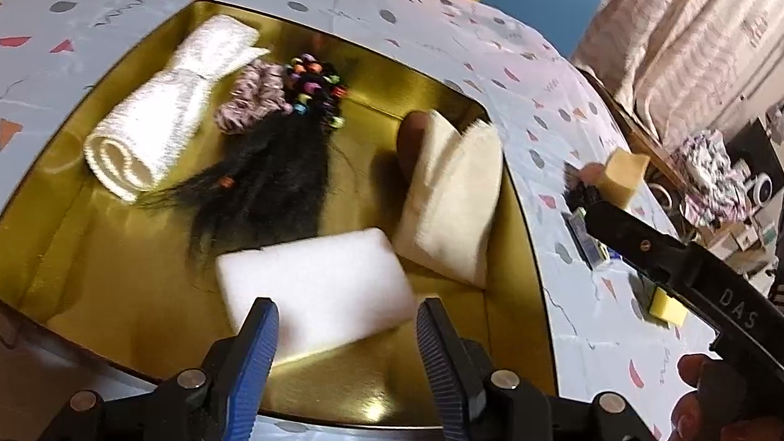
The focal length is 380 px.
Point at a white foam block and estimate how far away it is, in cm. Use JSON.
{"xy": [336, 291], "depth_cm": 18.5}
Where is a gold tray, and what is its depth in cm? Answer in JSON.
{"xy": [97, 269], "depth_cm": 16.0}
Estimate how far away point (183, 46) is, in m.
0.23
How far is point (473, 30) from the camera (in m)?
0.72
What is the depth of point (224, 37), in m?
0.26
